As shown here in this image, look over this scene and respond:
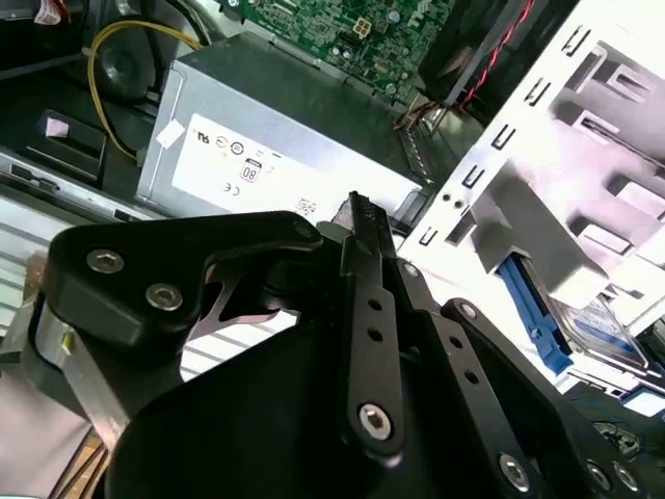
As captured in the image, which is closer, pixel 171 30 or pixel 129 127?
pixel 171 30

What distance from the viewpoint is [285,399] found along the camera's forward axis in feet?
0.230

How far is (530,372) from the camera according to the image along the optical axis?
99 mm

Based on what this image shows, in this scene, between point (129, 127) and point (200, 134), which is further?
point (129, 127)

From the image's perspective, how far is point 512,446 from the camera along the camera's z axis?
69 millimetres

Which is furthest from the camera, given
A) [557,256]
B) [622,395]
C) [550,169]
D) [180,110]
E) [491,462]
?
[550,169]

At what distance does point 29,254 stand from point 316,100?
0.383 metres

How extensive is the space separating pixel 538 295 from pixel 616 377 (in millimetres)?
74

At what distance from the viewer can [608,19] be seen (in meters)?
0.155

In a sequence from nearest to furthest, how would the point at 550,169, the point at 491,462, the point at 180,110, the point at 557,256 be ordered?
the point at 491,462 < the point at 180,110 < the point at 557,256 < the point at 550,169

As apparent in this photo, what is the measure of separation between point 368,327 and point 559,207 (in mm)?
360

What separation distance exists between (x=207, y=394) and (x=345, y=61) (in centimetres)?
29.7

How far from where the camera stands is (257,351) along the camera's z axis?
0.254 feet

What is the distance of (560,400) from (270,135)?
0.534 feet

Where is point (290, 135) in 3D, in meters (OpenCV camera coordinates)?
(-0.020, -0.054, 0.201)

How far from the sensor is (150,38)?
0.314 meters

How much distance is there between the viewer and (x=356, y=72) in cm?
31.1

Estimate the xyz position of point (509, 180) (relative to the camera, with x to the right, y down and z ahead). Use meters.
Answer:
(0.160, -0.060, 0.367)

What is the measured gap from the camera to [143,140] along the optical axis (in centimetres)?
31.0

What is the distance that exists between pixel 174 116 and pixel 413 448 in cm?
18.4

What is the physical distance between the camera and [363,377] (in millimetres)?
71

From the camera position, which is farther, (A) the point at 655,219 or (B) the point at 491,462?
(A) the point at 655,219

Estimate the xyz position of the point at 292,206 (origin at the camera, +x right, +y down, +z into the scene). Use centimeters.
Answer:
(-2.1, -2.2, 22.1)
